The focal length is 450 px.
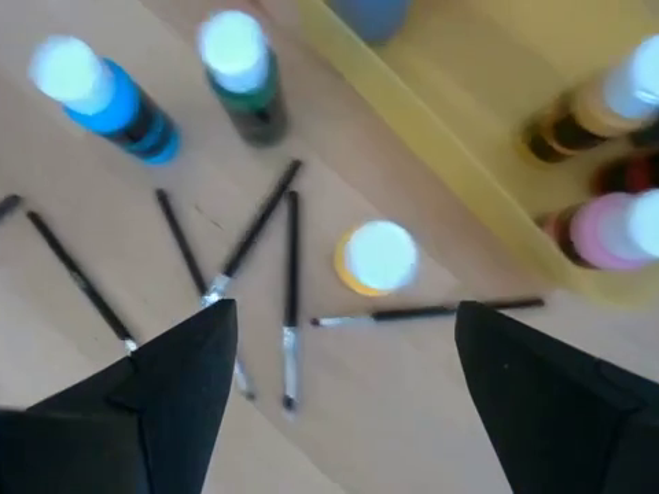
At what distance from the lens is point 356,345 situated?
0.272 metres

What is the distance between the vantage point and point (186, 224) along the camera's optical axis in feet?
0.901

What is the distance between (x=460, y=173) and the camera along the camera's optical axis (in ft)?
0.789

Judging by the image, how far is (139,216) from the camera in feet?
0.900

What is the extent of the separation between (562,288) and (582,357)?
22.2cm

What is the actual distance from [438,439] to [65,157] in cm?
29.1

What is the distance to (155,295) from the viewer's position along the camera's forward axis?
0.271m

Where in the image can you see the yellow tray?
(449,131)

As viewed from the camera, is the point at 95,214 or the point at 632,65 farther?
the point at 95,214

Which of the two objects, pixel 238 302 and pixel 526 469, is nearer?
pixel 526 469

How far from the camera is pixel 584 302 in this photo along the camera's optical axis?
27.6 cm

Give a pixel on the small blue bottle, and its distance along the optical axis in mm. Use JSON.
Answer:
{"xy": [98, 84], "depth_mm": 185}

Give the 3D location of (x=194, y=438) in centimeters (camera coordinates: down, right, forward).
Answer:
(3.4, -2.4, 7.8)

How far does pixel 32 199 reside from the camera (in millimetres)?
274

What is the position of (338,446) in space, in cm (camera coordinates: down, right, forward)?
(11.9, 0.5, 26.7)

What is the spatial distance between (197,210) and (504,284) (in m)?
0.194

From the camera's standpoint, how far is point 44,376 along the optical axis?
0.874ft

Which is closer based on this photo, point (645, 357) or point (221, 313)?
point (221, 313)

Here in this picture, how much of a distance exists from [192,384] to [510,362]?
5.8 cm
